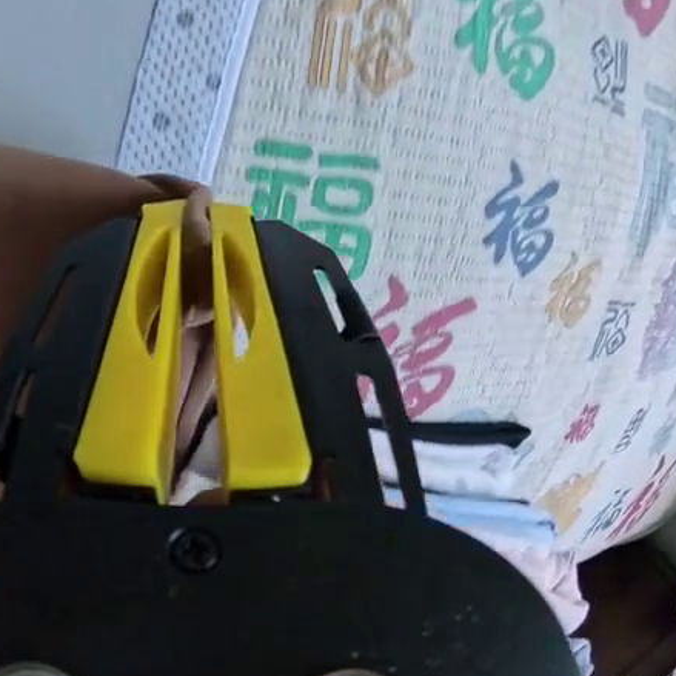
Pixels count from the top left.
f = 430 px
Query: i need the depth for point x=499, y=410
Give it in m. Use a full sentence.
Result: The estimated depth of point x=499, y=410 from the camera is 0.363 meters.
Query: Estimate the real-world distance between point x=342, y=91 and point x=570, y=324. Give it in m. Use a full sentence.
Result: In the real scene, point x=342, y=91 and point x=570, y=324 are separated by 0.274 meters, point to point.
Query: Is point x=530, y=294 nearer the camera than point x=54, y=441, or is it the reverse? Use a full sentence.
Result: Of the two, point x=530, y=294 and point x=54, y=441, the one nearest the camera is point x=54, y=441.
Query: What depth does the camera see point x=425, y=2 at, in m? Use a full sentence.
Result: Relative to the camera, point x=425, y=2 sits at a depth of 0.196 meters.
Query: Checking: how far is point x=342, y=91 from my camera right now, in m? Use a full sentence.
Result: Measured from the camera, point x=342, y=91 is 0.204 meters away.
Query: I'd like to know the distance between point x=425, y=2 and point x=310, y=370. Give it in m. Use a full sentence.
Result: The straight-line distance between point x=425, y=2 and point x=310, y=370 is 0.229 meters.
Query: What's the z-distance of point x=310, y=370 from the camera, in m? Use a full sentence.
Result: The camera sees point x=310, y=370 at a depth of 0.079 meters.
